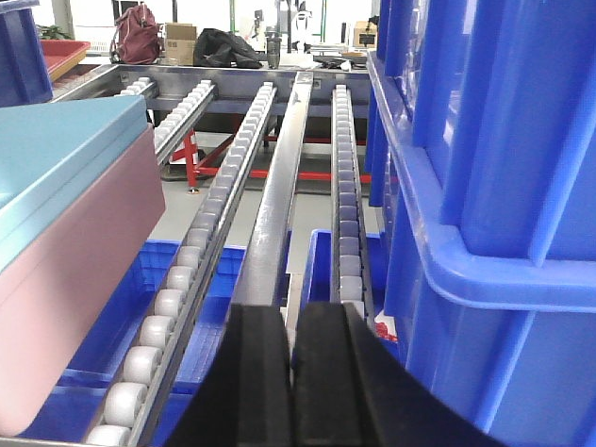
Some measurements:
What's the depth of the steel rail located at (285, 187) in this frame?
Answer: roughly 577 mm
Which would the camera see as farther away: the surface at (353, 160) or the blue crate located at (487, 159)?
Answer: the surface at (353, 160)
Between the surface at (223, 231) and the surface at (482, 124), which is nearer the lens?
Answer: the surface at (482, 124)
